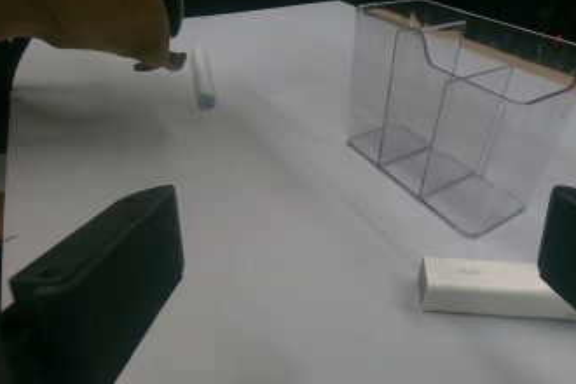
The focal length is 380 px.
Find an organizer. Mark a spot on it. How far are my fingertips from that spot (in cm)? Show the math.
Where the fingertips would meet: at (349, 196), depth ≈ 11.2 cm
Organizer: at (515, 131), depth ≈ 17.7 cm
Forward = object depth - fingertip depth = 17.7 - 11.2 = 6.5 cm
Right of the fingertips ≈ 8.3 cm
Down from the fingertips ≈ -2.6 cm
Total distance = √(forward² + right² + down²) = √(6.5² + 8.3² + (-2.6)²) = 10.9 cm
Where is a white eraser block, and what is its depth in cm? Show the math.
Position in the image: (484, 287)
Opposite edges: (500, 315), (504, 262)
Apparent size = √((504 - 500)² + (315 - 262)²) = 53 px
Physical size ≈ 2.4 cm
Depth = focal length · physical size / apparent size = 380 · 2.4 / 53 = 17.2 cm
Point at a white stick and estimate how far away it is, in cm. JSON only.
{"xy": [203, 79], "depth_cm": 37.1}
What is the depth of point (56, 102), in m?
0.340
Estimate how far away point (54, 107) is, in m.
0.333
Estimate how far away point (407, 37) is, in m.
0.208
